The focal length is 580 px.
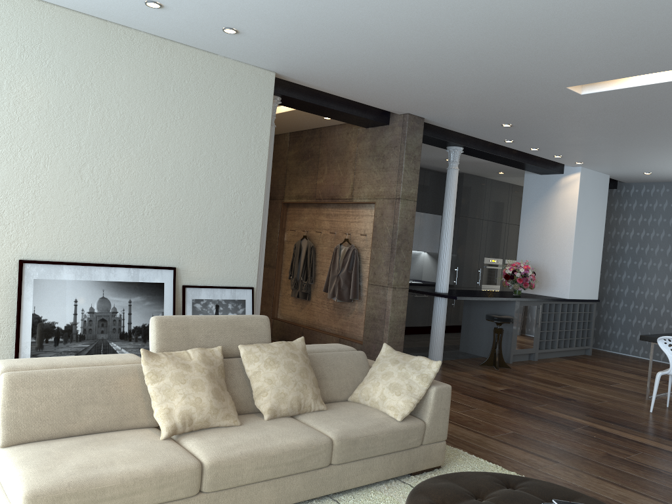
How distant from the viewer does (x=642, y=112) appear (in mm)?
5651

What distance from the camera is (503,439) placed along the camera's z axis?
4717 mm

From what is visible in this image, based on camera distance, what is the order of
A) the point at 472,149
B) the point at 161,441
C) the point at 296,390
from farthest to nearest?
the point at 472,149 → the point at 296,390 → the point at 161,441

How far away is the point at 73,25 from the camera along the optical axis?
14.1 ft

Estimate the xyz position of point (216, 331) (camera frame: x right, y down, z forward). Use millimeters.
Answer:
(-725, 482, 3545)

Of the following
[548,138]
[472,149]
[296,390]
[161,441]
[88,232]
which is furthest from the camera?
[472,149]

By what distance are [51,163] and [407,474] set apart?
3326 millimetres

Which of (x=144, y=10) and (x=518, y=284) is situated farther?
(x=518, y=284)

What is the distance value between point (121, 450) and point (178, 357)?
63 cm

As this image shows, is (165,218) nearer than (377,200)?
Yes

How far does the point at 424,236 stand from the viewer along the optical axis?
10.8m

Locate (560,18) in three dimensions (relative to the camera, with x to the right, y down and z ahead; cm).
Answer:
(142, -147, 367)

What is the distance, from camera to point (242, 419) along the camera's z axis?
336 cm

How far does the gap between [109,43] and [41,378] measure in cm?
275

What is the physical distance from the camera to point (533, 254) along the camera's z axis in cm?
953

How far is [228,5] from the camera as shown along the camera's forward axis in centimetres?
394

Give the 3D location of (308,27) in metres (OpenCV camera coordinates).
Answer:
(-0.20, -1.63, 4.22)

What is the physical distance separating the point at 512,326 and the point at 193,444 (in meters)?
6.19

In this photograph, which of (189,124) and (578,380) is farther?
(578,380)

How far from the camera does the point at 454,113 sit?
20.9 ft

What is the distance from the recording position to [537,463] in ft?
13.8

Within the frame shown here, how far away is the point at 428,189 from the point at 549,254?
2545mm

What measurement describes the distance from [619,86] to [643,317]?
619cm
